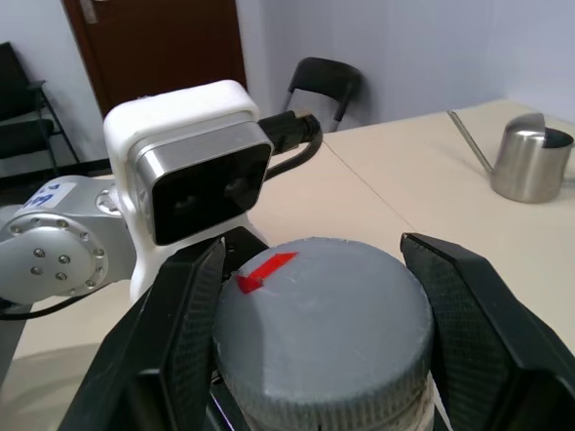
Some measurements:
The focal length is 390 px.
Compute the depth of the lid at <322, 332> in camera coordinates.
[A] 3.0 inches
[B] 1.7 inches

A

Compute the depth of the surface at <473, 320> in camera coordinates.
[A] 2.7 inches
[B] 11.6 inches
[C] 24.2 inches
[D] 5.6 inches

A

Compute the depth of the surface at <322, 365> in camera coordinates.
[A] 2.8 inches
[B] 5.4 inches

A

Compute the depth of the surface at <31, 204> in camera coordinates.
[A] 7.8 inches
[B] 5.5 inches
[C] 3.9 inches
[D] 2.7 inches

A

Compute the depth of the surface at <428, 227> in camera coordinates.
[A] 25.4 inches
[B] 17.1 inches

B

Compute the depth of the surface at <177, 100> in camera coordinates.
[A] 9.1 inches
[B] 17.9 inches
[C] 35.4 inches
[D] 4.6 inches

D

